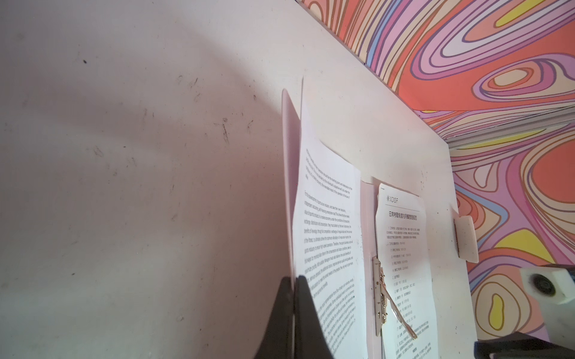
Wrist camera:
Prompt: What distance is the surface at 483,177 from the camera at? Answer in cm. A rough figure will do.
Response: 68 centimetres

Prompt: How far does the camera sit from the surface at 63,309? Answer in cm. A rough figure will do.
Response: 11 centimetres

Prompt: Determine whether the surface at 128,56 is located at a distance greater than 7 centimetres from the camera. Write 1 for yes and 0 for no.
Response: 1

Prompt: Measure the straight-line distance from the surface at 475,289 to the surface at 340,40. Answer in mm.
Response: 820 millimetres

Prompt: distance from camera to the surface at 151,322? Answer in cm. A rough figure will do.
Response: 13 centimetres

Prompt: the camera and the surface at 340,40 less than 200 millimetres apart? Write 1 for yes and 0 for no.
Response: 0

